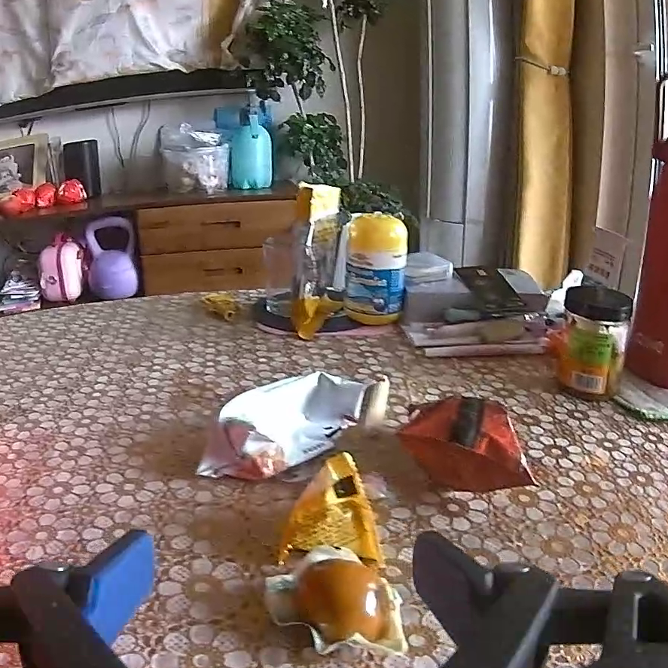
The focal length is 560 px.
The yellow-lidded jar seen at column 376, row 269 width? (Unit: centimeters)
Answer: 5.9 cm
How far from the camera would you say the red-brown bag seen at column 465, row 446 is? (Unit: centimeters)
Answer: 29.8 cm
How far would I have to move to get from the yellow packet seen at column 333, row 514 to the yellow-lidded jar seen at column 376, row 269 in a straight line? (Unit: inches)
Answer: 13.1 in
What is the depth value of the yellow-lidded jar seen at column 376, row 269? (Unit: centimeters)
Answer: 53.5 cm
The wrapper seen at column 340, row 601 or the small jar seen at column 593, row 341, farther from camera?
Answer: The small jar
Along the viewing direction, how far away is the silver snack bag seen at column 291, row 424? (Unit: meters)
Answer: 0.371 m
